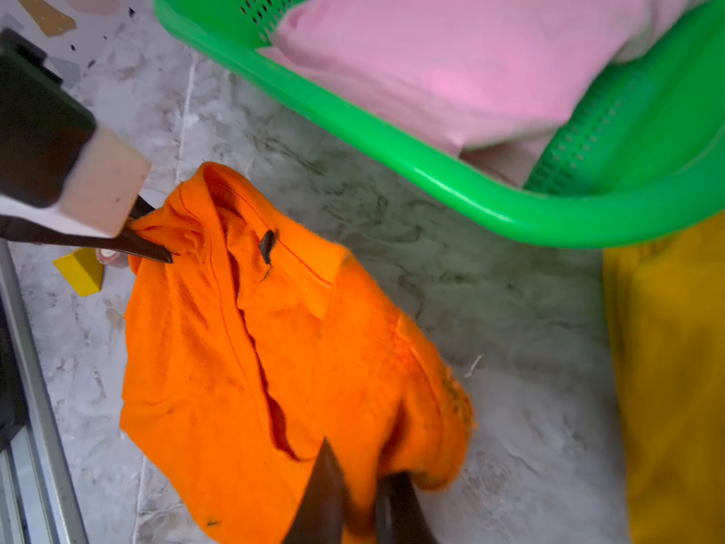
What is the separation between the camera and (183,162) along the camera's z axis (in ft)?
1.051

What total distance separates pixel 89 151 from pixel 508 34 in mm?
231

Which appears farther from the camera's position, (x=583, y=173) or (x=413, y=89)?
(x=413, y=89)

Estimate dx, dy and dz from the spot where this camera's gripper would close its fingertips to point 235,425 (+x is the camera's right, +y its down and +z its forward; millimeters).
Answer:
(-77, 36, 88)

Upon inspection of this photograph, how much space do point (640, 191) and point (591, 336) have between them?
10.2 centimetres

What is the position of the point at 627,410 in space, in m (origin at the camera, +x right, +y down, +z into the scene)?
(0.129, 0.062, 0.149)

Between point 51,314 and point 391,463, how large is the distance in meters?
0.427

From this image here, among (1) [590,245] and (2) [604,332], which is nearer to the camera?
(1) [590,245]

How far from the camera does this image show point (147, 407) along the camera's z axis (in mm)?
204

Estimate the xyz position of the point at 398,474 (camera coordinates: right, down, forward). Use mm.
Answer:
(9, 45, 72)

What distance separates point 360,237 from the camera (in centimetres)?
23.3

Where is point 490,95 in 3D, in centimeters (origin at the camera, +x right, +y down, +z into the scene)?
(7.9, -10.2, 18.9)

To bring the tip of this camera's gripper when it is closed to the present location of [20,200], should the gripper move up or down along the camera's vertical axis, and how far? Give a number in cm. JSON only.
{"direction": "up", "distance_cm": 6.9}

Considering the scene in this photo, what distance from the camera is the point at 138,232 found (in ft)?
0.622

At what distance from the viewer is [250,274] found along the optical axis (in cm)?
17.7

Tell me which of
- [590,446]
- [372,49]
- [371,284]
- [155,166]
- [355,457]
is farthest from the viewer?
[155,166]

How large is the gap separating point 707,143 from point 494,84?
0.388 feet

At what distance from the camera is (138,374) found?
0.685ft

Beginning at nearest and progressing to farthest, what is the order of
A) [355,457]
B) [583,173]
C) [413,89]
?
[355,457] → [583,173] → [413,89]

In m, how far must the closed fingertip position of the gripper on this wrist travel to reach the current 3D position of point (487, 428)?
0.114

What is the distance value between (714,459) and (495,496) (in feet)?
0.312

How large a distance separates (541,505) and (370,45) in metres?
0.305

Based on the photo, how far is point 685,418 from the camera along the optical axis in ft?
0.453

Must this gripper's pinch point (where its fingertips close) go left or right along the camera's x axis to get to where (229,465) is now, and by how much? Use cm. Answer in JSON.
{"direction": "left", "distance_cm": 7.9}

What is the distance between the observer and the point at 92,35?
436 mm

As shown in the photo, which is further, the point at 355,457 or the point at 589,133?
the point at 589,133

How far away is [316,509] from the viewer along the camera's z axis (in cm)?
6.3
